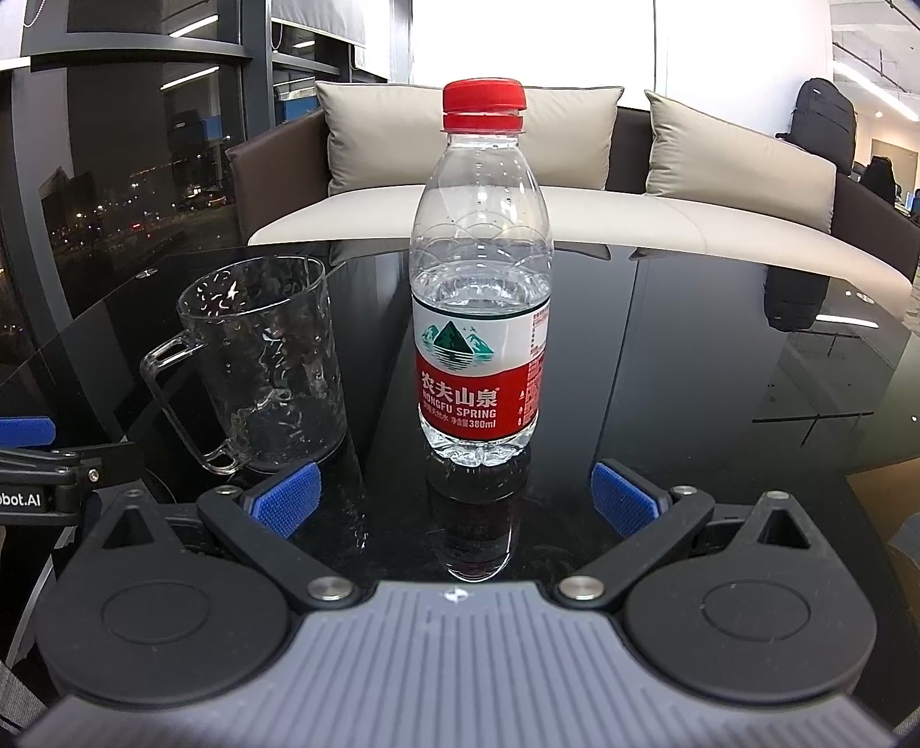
Tell me which is wider in reality: the bottle or the red cap near x=477, y=105.
the bottle

what's the camera-frame offset from the bottle near x=480, y=258 to the red cap near x=477, y=105 (left/right, up/down, forward/back)?
left by 0.1 inches; up by 2.2 inches; back by 0.9 inches

